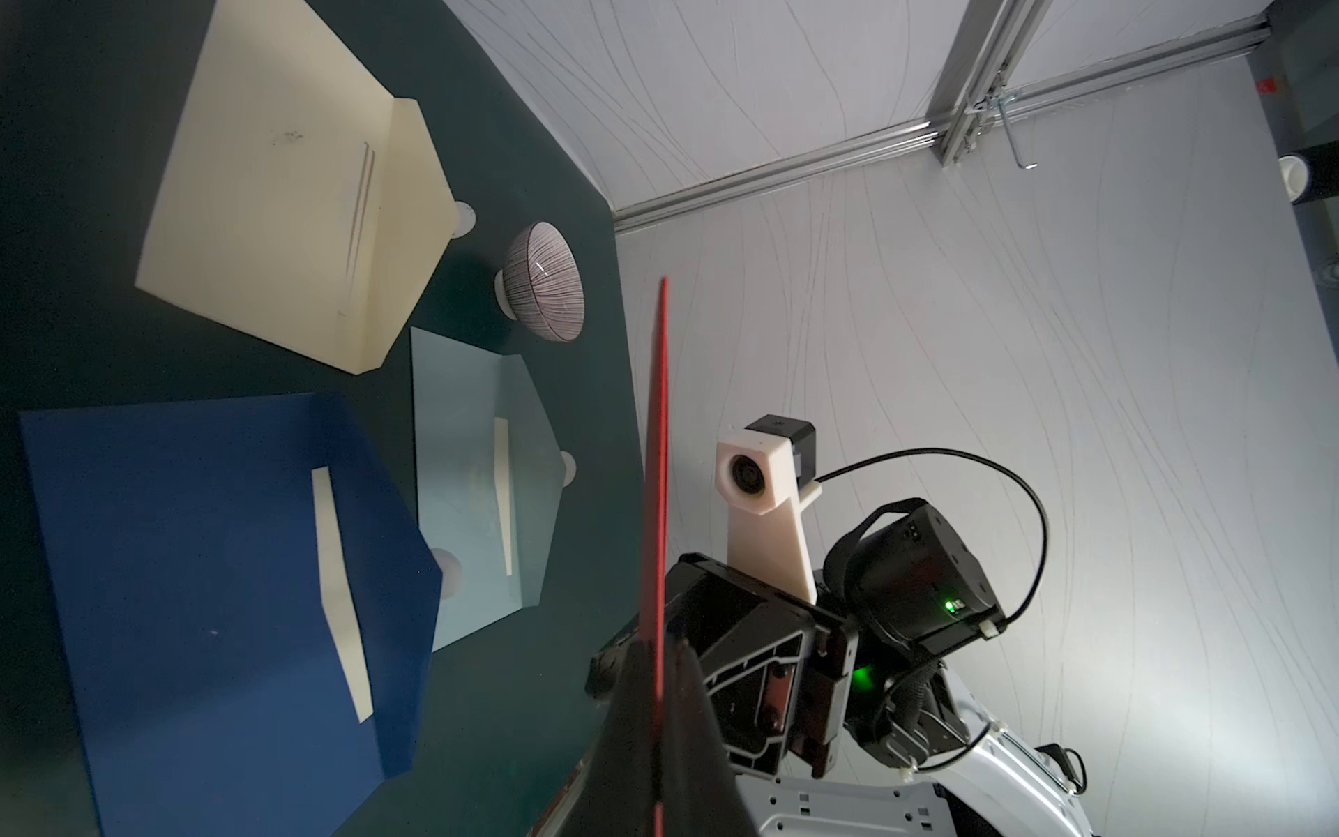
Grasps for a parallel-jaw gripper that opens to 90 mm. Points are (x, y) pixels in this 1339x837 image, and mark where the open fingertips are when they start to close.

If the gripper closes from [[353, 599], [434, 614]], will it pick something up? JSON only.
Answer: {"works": true}

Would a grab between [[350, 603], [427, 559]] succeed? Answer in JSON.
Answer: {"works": true}

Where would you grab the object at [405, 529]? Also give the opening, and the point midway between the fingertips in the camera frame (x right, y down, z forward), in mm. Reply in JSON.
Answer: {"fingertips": [[344, 599], [420, 517]], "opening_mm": 63, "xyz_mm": [-160, 82, 271]}

